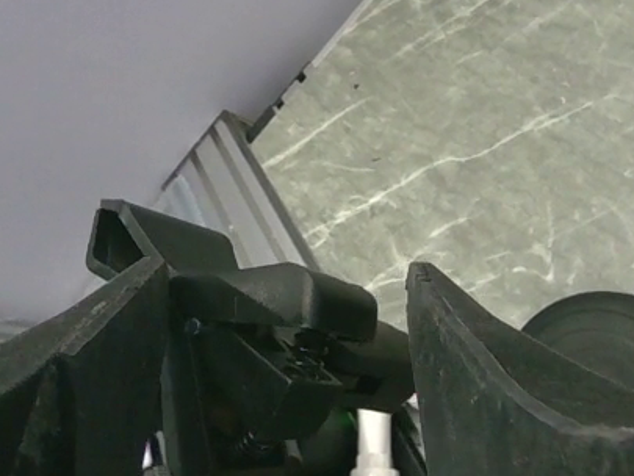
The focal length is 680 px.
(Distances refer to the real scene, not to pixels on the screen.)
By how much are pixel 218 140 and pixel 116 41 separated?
0.423 ft

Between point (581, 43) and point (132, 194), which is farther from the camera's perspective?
point (132, 194)

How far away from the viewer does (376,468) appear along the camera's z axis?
0.387m

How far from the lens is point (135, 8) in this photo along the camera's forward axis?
490mm

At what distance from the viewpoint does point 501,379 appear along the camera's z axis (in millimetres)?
83

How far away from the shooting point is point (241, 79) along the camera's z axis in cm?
57.7

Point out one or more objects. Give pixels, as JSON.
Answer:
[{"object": "black clip", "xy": [263, 334]}]

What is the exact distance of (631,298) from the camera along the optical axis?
1.116 feet

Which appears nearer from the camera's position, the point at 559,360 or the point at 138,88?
the point at 559,360

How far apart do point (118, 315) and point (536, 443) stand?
7.1cm

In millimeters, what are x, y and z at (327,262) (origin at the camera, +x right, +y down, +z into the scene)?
(7, 16, 485)

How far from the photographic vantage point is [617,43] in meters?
0.381

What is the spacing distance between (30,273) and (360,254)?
1.128ft

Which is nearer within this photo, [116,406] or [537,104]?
[116,406]

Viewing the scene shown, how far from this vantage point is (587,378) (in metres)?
0.085

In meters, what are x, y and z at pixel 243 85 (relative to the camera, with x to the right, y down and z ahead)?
(-0.064, -0.133, 0.582)

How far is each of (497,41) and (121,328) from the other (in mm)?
382

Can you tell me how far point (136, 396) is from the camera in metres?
0.122
